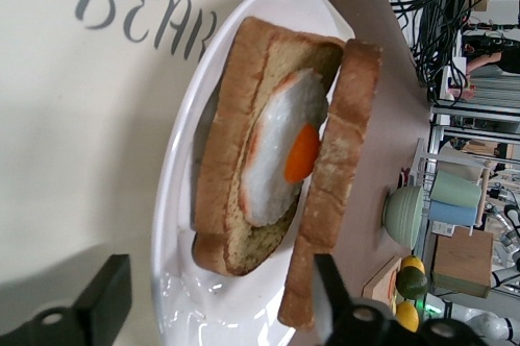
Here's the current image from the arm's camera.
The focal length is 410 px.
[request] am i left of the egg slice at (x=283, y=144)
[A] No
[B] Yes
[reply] B
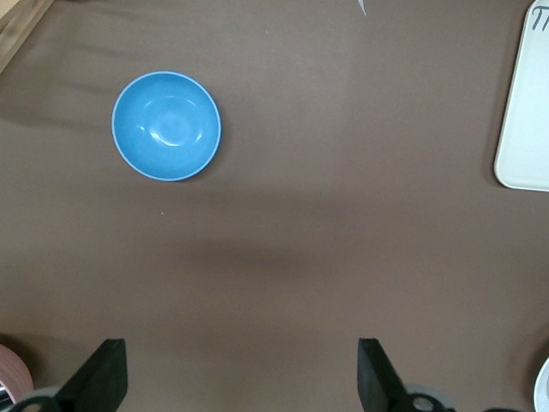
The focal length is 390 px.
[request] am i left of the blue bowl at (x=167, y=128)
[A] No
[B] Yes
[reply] A
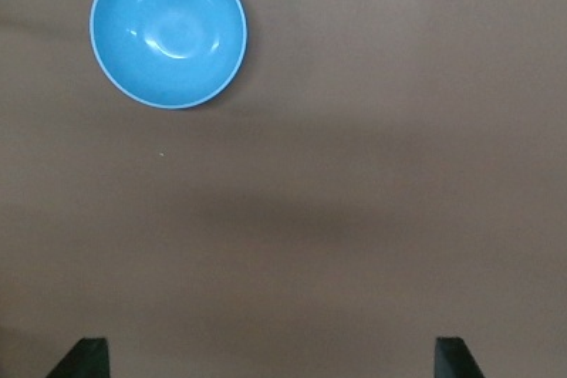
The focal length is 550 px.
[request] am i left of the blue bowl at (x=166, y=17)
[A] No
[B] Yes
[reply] A
